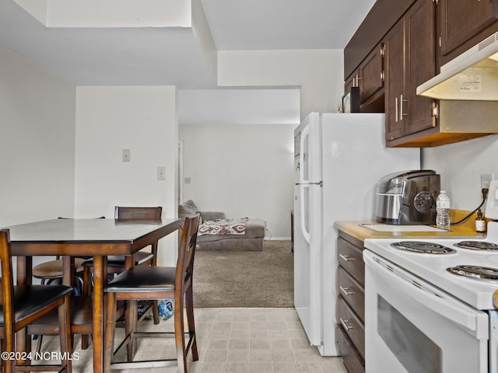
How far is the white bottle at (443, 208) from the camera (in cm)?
179.0
